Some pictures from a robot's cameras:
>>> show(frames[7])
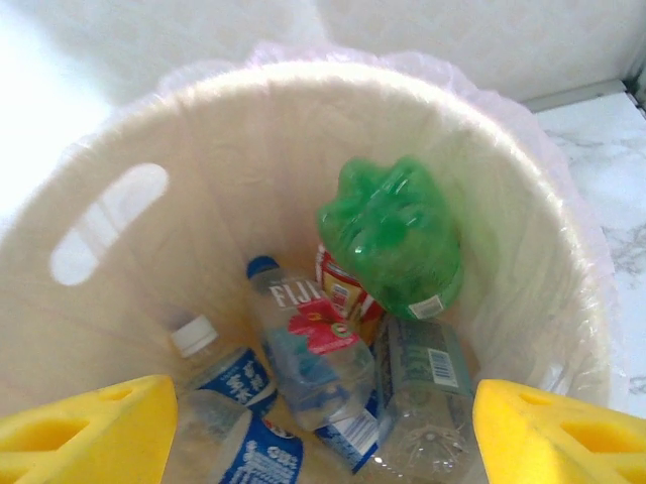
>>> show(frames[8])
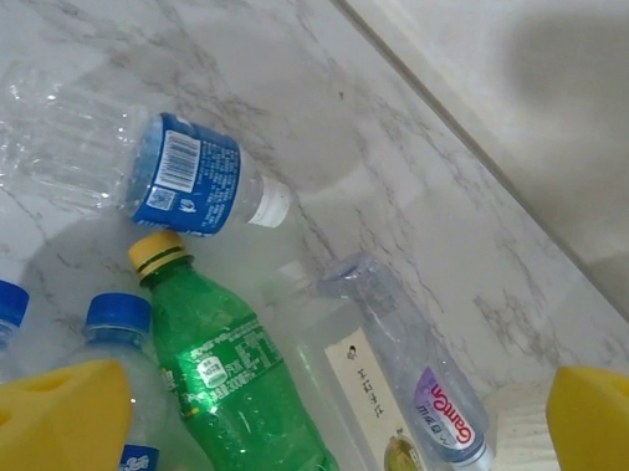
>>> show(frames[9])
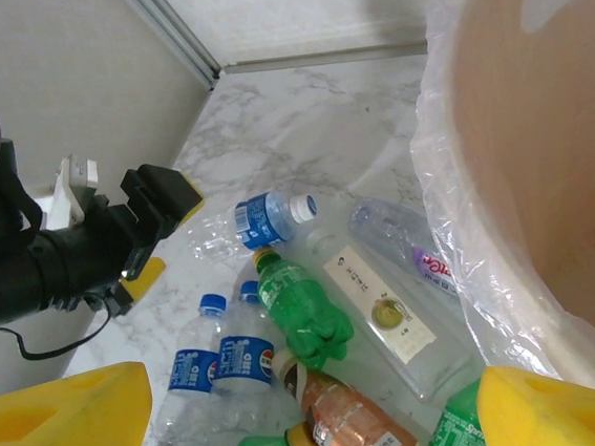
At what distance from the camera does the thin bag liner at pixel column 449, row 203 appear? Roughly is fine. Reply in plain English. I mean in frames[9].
The depth of the thin bag liner at pixel column 449, row 203 is 11 cm.

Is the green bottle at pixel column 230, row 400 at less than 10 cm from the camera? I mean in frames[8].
no

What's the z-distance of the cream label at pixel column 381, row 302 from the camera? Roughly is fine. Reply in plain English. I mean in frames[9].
The depth of the cream label at pixel column 381, row 302 is 36 cm.

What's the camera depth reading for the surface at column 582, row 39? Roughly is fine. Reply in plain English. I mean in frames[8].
The camera sees the surface at column 582, row 39 at a depth of 44 cm.

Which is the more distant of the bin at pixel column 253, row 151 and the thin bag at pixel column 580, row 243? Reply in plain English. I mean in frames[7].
Between the bin at pixel column 253, row 151 and the thin bag at pixel column 580, row 243, the one lying at greater depth is the bin.

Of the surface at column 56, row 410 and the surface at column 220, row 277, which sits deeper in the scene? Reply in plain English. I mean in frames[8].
Measured from the camera, the farther of the surface at column 56, row 410 and the surface at column 220, row 277 is the surface at column 220, row 277.

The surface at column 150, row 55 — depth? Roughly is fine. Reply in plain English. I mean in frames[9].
The surface at column 150, row 55 sits 74 cm from the camera.

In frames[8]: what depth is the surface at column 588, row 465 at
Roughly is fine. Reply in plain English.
The camera sees the surface at column 588, row 465 at a depth of 8 cm.

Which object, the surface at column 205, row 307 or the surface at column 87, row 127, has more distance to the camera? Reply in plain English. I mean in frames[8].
Comparing how far the surface at column 205, row 307 and the surface at column 87, row 127 are from the camera, the farther is the surface at column 87, row 127.

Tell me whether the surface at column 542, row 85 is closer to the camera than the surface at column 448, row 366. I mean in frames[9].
yes

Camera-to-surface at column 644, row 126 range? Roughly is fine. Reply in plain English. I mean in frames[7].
The surface at column 644, row 126 lies at roughly 48 cm from the camera.

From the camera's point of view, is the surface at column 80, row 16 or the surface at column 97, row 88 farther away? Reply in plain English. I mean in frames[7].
Of the pair the surface at column 97, row 88 and the surface at column 80, row 16, the one farther out is the surface at column 97, row 88.

